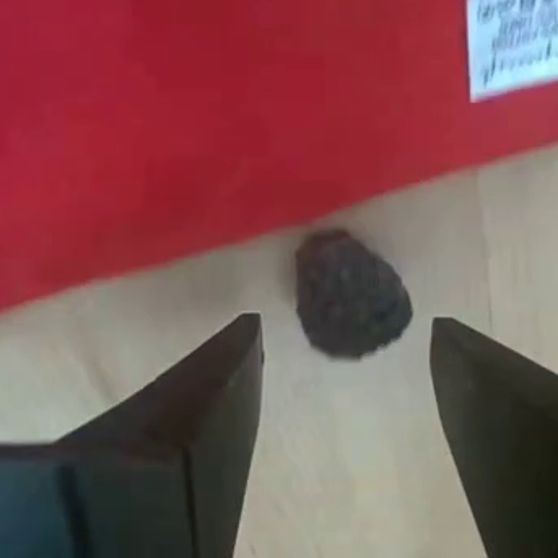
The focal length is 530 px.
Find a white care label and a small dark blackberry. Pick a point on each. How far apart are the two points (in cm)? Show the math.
White care label: pixel (524, 5), depth ≈ 10.4 cm
Small dark blackberry: pixel (355, 303), depth ≈ 11.1 cm
Difference across the image ≈ 6.8 cm
Depth difference = 11.1 - 10.4 = 0.7 cm
Total distance = √(difference across the image² + depth difference²) = √(6.8² + 0.7²) = 6.8 cm
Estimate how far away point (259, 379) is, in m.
0.10
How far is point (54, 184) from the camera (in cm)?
9.9
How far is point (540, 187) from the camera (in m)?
0.12
